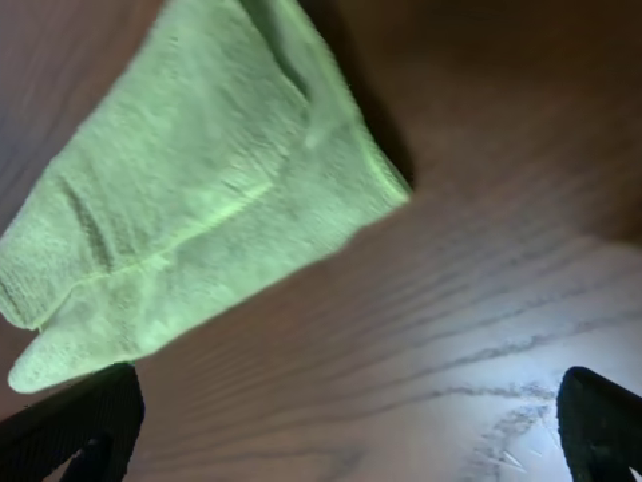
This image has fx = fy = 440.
3D dist point (x=355, y=297) to point (x=56, y=138): 208 mm.
camera range to point (x=400, y=245): 153 mm.
est. distance point (x=626, y=396) to point (x=349, y=445): 139 mm.
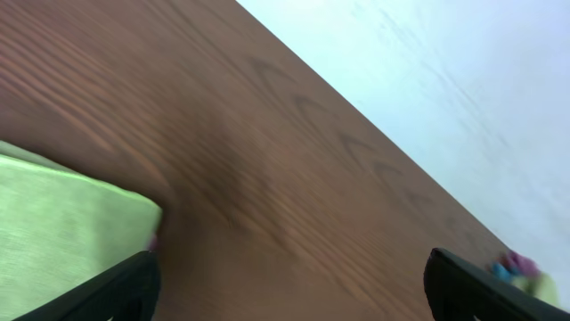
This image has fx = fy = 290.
3D dist point (x=217, y=185) to point (x=464, y=297): 290 mm.
camera range to point (x=337, y=36): 528 mm.
est. distance point (x=103, y=226) to point (x=241, y=48): 349 mm.
